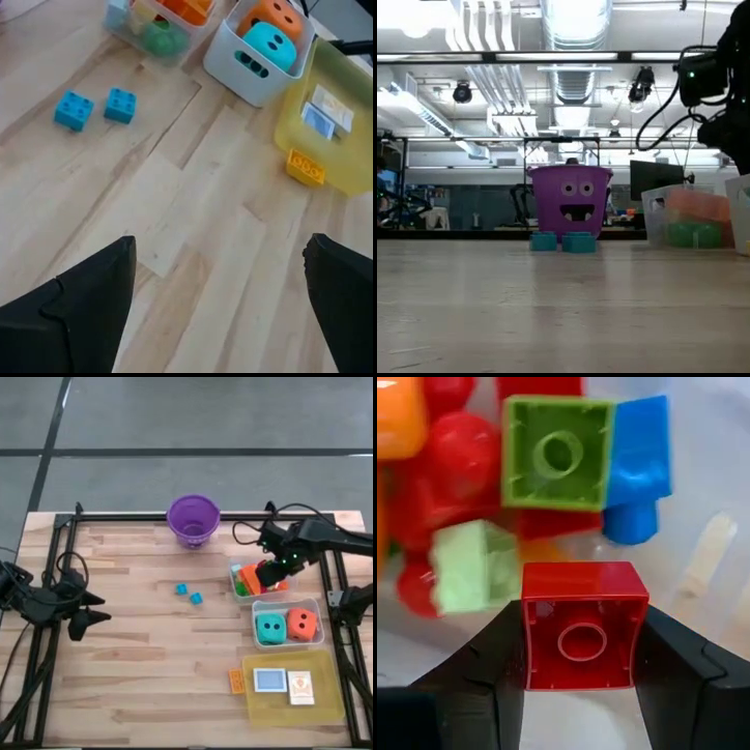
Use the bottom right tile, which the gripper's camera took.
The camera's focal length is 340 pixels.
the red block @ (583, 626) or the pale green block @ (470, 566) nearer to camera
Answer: I'd say the red block.
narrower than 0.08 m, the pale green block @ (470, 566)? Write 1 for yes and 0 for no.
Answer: 1
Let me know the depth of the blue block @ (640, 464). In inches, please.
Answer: 4.9 in, roughly.
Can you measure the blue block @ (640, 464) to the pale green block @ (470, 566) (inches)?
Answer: ~2.9 in
